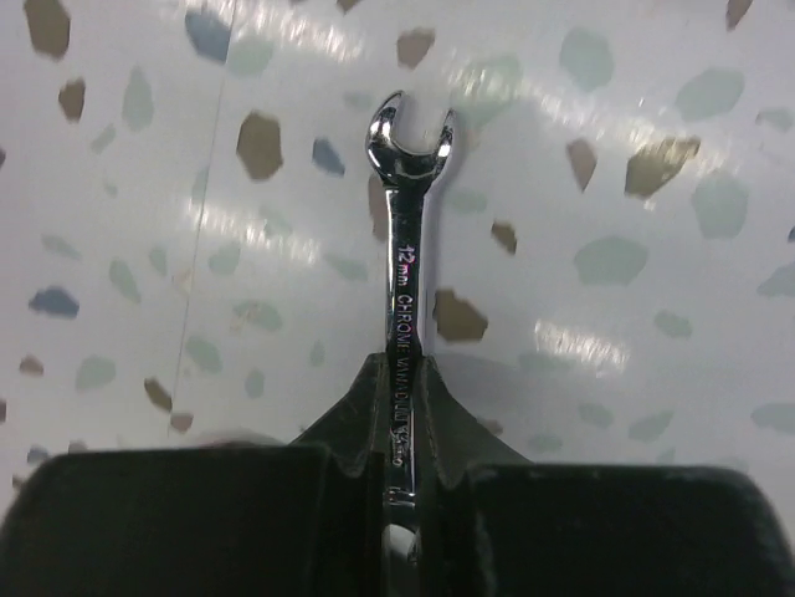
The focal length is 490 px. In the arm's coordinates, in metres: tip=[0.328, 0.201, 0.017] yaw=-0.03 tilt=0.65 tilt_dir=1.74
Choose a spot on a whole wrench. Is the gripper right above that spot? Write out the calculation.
Whole wrench: at (404, 286)
Going straight down, the gripper lands at: (406, 356)
Offset right in the picture ≈ 0.000 m
Offset up in the picture ≈ 0.024 m
Picture right, in the arm's axes = (cos(yaw), sin(yaw)) = (cos(-0.03), sin(-0.03)) = (1.000, -0.030)
Picture up, in the arm's axes = (-sin(yaw), cos(yaw)) = (0.030, 1.000)
Move = offset right × picture right + offset up × picture up = 0.000 × (1.000, -0.030) + 0.024 × (0.030, 1.000) = (0.001, 0.024) m
Target = tip + move = (0.328, 0.201) + (0.001, 0.024) = (0.329, 0.225) m
Length of the move = √(0.001² + 0.024²) = 0.024 m
Lined up (within 0.02 m)? 0.024 ≥ 0.02, so no
